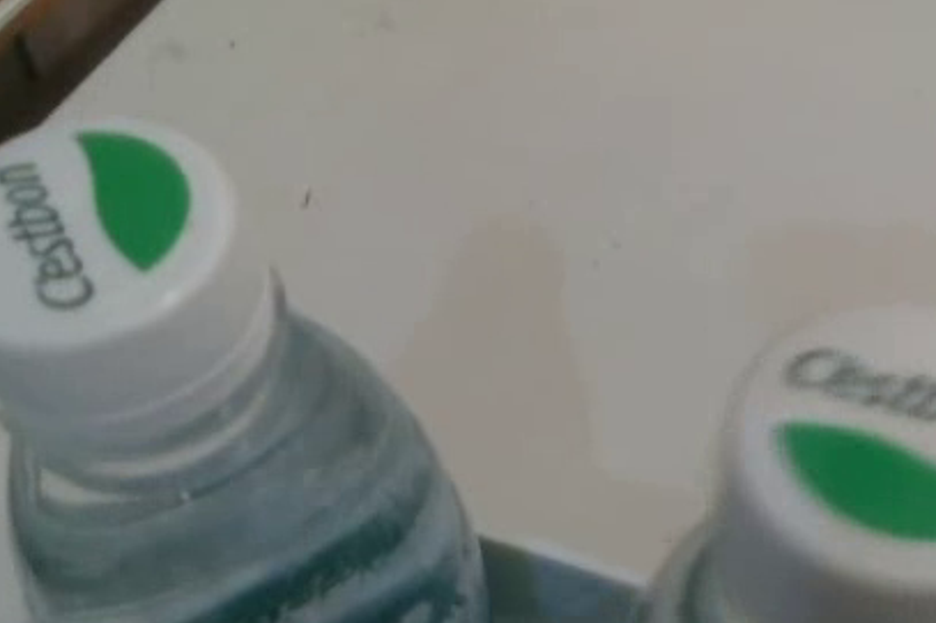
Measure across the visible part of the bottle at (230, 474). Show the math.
Actual size: about 5.2 cm
Edge pixels: (22, 579), (392, 394)
Apparent size = sqrt((392 - 22)^2 + (579 - 394)^2) = 414 px
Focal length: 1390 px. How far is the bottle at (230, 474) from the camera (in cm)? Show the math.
Depth = focal length * actual size / apparent size = 1390 * 5.2 / 414 = 17.5 cm
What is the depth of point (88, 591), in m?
0.168
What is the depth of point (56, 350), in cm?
13.5
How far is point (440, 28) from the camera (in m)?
0.447
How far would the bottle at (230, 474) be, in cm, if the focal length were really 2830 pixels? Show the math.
Depth = focal length * actual size / apparent size = 2830 * 5.2 / 414 = 35.5 cm
